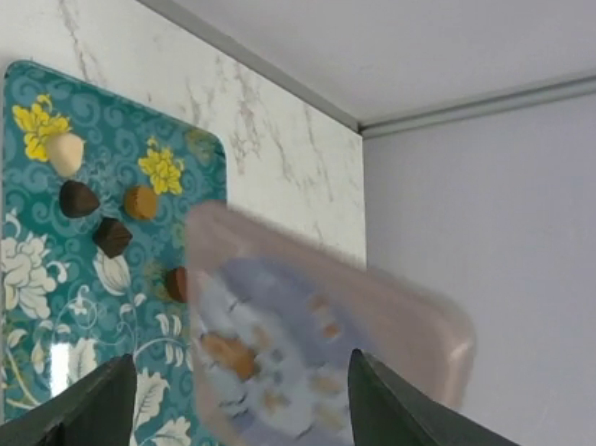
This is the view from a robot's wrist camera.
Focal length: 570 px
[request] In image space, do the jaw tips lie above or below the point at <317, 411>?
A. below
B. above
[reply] B
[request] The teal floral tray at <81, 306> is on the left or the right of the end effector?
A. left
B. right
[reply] A
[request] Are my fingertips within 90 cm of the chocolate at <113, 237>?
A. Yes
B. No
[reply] A
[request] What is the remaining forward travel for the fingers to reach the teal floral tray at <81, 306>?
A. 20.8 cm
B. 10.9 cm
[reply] A
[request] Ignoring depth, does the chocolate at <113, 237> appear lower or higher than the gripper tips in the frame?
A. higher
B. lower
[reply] A
